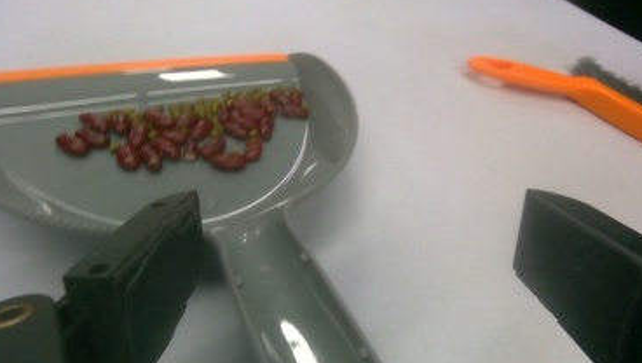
the surface at (21, 47)-to-surface at (534, 138) depth gap	5.1 cm
more distant: the surface at (4, 252) or the surface at (136, 47)	The surface at (136, 47)
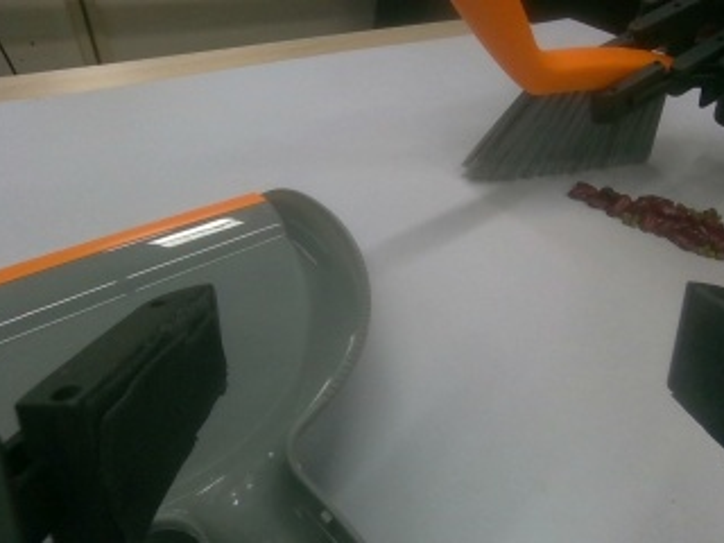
the surface at (512, 222)-to-surface at (102, 116) depth gap	5.3 cm
more distant: the surface at (132, 437) or the surface at (664, 331)	The surface at (664, 331)
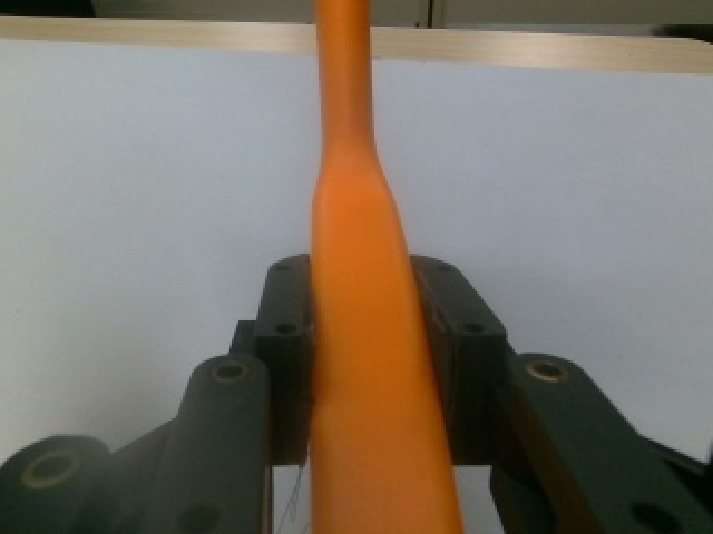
the surface at (411, 410)-to-surface at (81, 119) depth gap	23.1 cm
more distant: the surface at (335, 301) or the surface at (653, 259)	The surface at (653, 259)
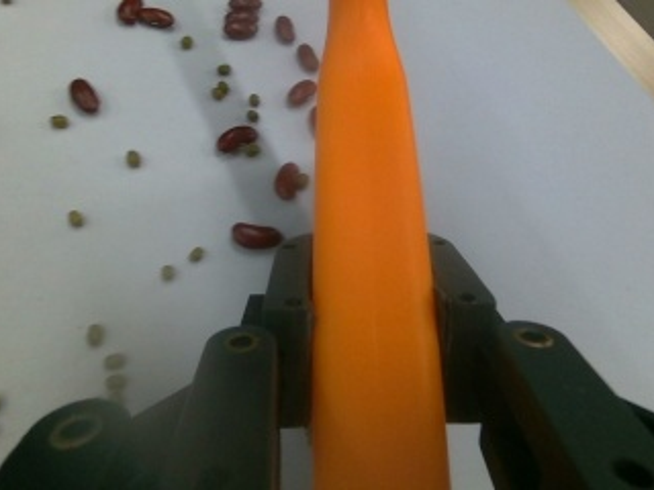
the surface at (338, 272)-to-surface at (23, 239) depth gap	5.1 cm
more distant: the surface at (17, 131) or the surface at (56, 295)	The surface at (17, 131)
